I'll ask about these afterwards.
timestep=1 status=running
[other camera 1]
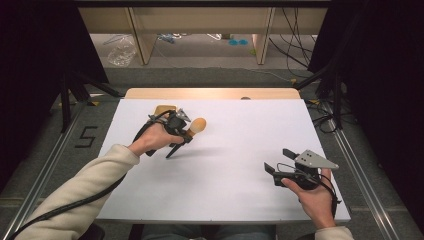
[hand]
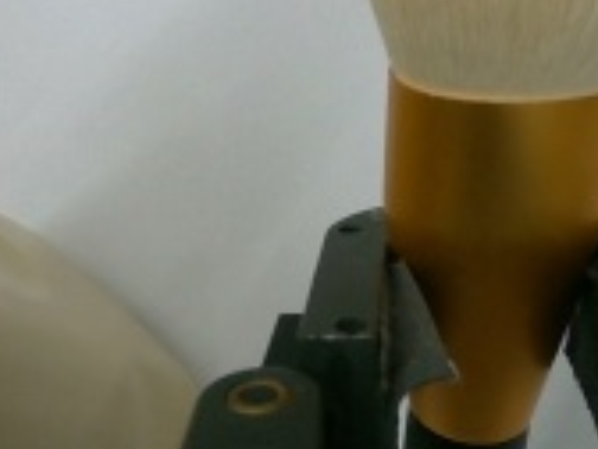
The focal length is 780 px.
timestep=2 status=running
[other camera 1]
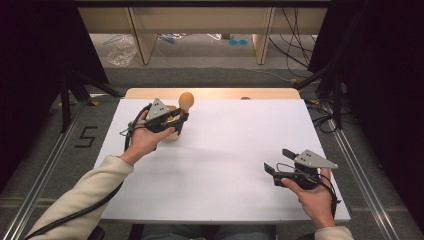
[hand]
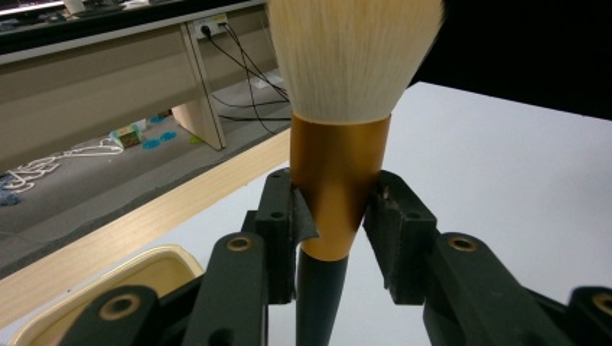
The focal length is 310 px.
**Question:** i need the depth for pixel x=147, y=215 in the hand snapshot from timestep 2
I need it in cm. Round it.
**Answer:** 39

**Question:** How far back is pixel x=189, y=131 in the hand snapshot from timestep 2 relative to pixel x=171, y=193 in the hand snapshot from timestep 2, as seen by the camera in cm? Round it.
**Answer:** 156

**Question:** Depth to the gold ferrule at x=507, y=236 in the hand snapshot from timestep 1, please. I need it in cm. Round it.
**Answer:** 8

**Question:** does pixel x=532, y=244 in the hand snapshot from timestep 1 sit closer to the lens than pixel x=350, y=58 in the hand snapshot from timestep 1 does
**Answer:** Yes.

